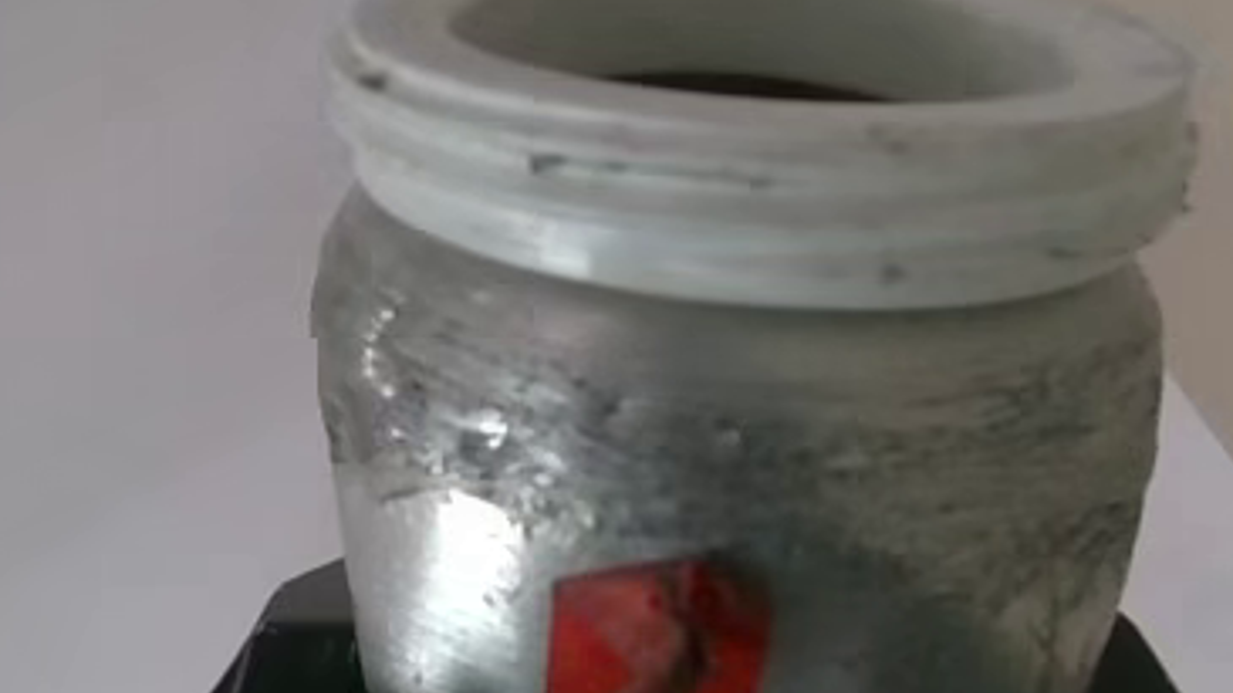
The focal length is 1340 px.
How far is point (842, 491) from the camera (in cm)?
5.6
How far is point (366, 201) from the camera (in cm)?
6.4
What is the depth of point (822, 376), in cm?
5.5
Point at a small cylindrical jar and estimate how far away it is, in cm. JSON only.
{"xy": [741, 316], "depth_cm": 5.5}
